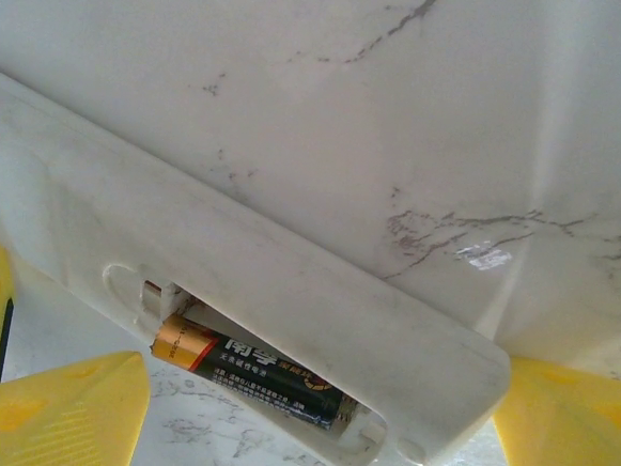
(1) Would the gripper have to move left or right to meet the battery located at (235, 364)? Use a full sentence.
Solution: Horizontally, the battery located at (235, 364) is offset from the gripper to the left.
